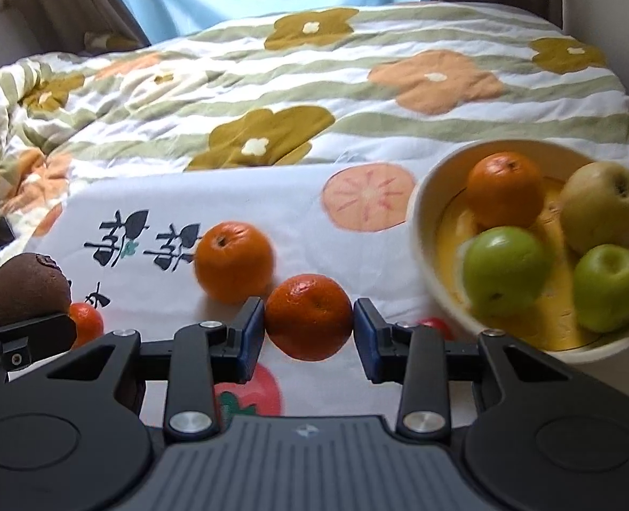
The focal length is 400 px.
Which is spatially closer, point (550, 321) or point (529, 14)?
point (550, 321)

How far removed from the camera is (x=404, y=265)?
0.921 ft

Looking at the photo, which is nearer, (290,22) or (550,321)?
(550,321)

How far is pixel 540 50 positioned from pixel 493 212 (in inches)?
33.62

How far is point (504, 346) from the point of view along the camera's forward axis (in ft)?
0.28

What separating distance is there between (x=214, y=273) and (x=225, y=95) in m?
0.75

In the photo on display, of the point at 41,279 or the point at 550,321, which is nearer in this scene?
the point at 41,279

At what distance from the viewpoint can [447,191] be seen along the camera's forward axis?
294mm

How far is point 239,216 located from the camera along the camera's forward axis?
338 mm

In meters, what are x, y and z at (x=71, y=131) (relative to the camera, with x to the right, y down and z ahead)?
(-0.670, -0.326, 0.906)

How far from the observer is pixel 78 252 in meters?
0.34

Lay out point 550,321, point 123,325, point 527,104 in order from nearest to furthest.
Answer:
point 550,321 → point 123,325 → point 527,104

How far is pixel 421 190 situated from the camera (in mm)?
274

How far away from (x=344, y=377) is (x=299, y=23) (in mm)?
1121

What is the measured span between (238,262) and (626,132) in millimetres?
744

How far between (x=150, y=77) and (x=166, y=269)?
0.91m

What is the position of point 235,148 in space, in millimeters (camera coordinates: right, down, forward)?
(-152, -206, 736)

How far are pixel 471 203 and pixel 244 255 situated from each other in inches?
6.44

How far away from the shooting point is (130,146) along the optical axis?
2.713 feet

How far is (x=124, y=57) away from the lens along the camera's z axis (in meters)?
1.16

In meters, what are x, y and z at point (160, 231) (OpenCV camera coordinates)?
(-0.140, -0.020, 0.343)

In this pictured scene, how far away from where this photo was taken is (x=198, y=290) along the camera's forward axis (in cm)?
29.6

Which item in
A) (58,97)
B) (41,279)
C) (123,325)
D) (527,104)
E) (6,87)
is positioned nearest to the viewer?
(41,279)
